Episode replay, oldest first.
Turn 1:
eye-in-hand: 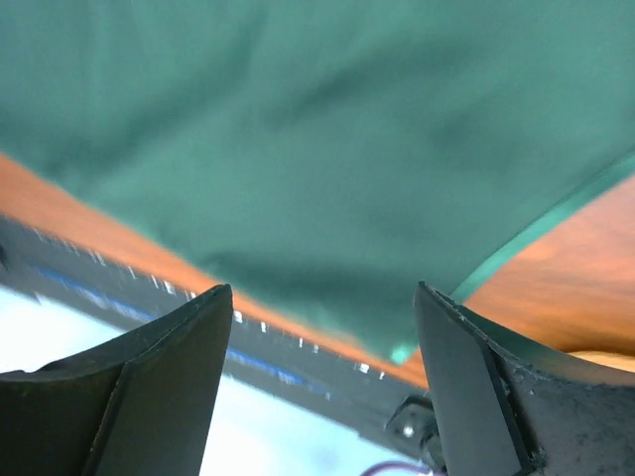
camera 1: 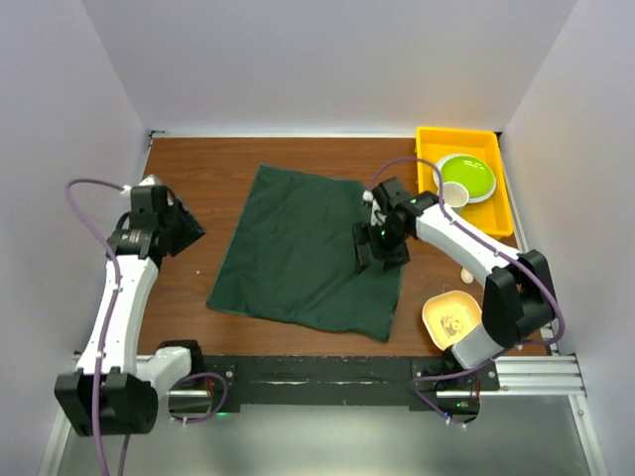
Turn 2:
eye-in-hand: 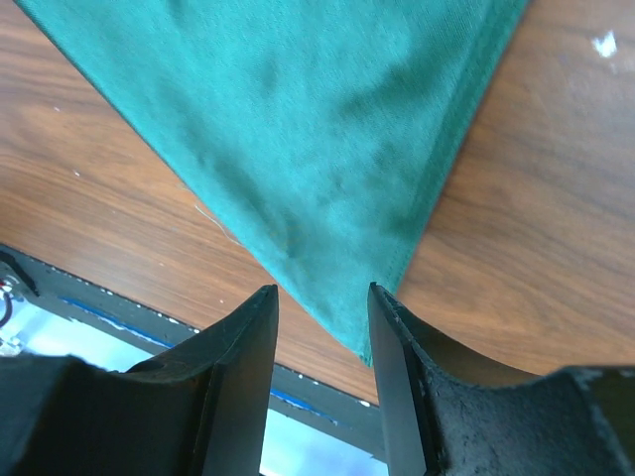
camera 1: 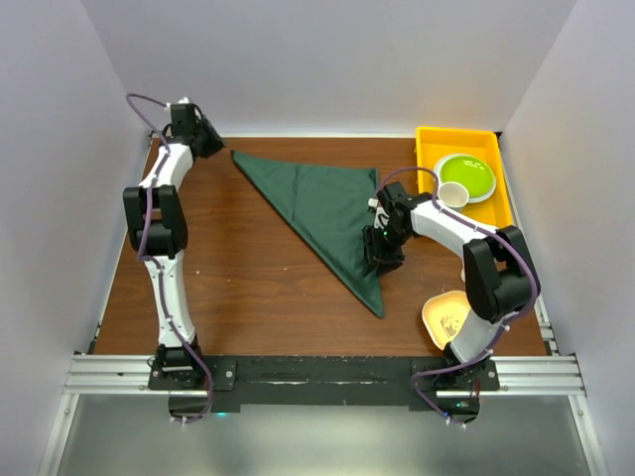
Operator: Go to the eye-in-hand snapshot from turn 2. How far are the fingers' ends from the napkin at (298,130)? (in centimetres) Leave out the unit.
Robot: 6.1
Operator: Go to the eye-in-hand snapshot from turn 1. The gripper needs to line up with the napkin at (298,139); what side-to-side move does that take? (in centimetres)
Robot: left: 1.2
